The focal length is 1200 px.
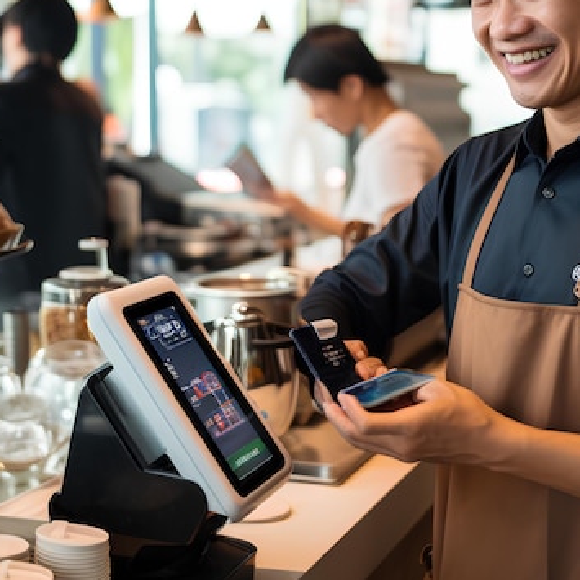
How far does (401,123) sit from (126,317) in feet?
8.00

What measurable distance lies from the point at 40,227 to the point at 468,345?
9.18 feet

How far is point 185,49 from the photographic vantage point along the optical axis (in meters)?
8.34

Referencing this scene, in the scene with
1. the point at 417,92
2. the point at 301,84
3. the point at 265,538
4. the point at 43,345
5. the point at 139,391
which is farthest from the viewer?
the point at 417,92

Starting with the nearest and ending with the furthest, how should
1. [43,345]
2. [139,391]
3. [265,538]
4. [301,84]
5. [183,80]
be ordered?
[139,391], [265,538], [43,345], [301,84], [183,80]

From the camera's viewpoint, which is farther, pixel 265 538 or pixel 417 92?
pixel 417 92

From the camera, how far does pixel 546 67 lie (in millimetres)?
1478

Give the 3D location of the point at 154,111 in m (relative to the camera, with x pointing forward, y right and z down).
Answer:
(7.92, -0.90, -1.18)

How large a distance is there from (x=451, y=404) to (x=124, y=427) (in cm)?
40

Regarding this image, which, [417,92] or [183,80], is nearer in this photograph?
[417,92]

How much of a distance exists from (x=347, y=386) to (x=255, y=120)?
7.10m

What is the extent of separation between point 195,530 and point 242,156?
2.56 metres

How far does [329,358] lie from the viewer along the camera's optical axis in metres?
1.55

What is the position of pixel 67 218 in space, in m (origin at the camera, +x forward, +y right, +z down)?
(4.24, -0.78, -0.25)

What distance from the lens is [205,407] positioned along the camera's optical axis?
4.80ft

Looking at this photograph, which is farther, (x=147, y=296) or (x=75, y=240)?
(x=75, y=240)

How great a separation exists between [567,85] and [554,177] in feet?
0.45

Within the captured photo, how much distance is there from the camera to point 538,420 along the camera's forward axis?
1.53 metres

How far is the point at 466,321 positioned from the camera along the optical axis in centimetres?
163

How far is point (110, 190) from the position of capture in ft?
16.5

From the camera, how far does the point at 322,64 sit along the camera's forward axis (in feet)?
12.6

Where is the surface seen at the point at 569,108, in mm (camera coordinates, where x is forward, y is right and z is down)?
(1545, 362, -235)

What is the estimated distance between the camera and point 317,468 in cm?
203
